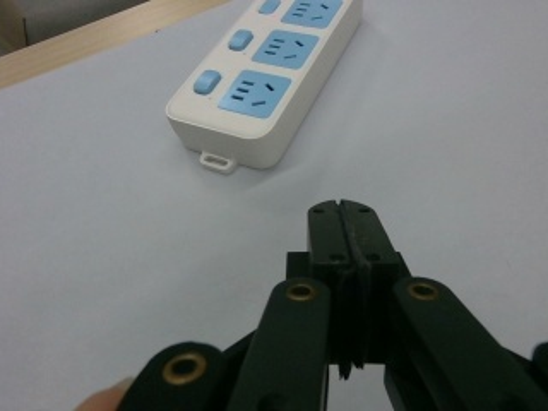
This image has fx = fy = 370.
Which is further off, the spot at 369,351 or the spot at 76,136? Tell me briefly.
The spot at 76,136, by depth.
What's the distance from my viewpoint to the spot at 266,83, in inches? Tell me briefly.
The camera is 8.6 in from the spot at 266,83.
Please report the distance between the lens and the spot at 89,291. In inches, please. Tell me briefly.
Roughly 7.9 in from the viewpoint.
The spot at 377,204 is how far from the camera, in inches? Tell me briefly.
It's roughly 7.8 in from the lens.
